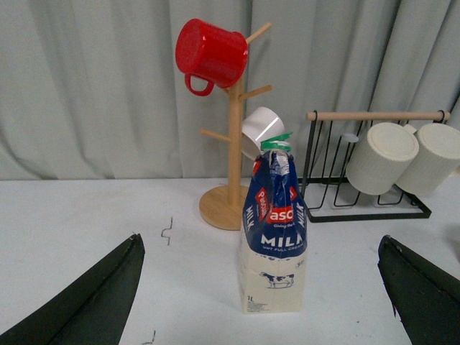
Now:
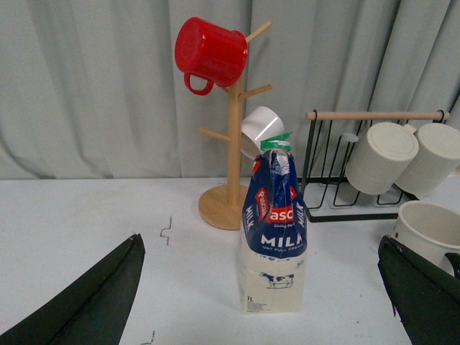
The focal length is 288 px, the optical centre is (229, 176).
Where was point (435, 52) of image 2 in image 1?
[435, 53]
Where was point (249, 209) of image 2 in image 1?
[249, 209]
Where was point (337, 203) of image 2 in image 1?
[338, 203]
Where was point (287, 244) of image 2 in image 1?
[287, 244]
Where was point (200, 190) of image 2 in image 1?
[200, 191]
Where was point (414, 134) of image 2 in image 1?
[414, 134]
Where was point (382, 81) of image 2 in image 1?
[383, 81]
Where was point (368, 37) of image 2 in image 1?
[368, 38]
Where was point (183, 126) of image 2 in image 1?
[184, 127]
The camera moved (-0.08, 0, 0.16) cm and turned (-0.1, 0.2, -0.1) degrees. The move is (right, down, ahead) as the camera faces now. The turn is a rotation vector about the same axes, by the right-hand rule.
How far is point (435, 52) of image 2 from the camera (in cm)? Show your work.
Match in image 1: (435, 53)
Lens distortion: small
With the camera's turn undone = (435, 53) rotated by (0.1, -0.2, 0.1) degrees = (434, 53)
Shift in x = 434 - 435 = -1 px, too small to triangulate
Depth: about 47.5 cm
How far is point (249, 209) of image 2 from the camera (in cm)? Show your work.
Match in image 1: (249, 209)
Lens distortion: small
With the camera's turn undone = (249, 209) rotated by (0.1, -0.2, 0.1) degrees = (248, 209)
Shift in x = 248 - 249 = -1 px, too small to triangulate
Depth: about 30.5 cm
